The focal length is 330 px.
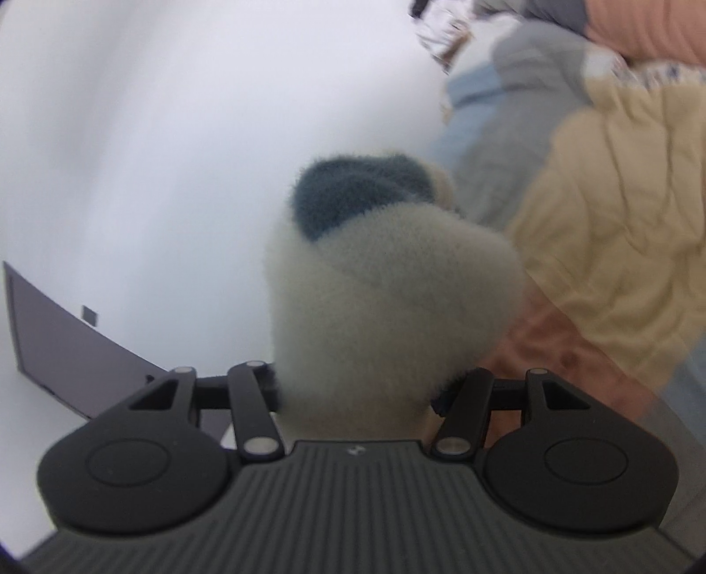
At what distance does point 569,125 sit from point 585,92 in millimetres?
41

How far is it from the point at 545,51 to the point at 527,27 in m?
0.061

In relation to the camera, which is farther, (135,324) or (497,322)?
(135,324)

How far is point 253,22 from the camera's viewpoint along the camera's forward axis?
75.0cm

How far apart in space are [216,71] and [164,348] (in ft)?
3.625

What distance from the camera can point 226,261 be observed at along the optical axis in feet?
3.545

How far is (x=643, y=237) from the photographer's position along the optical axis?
0.137m

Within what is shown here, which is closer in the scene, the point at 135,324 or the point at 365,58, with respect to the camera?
the point at 365,58

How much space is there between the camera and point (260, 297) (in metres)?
1.156

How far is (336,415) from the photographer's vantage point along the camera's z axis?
91mm

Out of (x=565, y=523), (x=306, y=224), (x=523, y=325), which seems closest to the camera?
(x=565, y=523)

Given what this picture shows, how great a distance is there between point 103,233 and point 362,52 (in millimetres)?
1112

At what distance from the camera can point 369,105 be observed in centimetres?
91.3

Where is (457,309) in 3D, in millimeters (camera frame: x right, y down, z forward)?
(25, 8, 81)

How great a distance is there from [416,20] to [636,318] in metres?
0.992

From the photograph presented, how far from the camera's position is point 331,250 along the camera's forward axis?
0.079 meters

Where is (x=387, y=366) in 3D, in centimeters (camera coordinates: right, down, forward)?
(0.7, 2.3, 8.4)

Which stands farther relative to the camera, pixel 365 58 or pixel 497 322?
pixel 365 58

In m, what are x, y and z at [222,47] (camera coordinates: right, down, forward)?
(-0.423, -0.704, 0.772)

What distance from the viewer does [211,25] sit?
2.393 feet

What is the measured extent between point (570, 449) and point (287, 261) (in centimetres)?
7.8

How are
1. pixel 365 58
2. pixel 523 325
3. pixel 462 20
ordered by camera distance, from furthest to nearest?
pixel 365 58
pixel 462 20
pixel 523 325

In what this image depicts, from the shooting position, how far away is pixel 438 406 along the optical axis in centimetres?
9.2
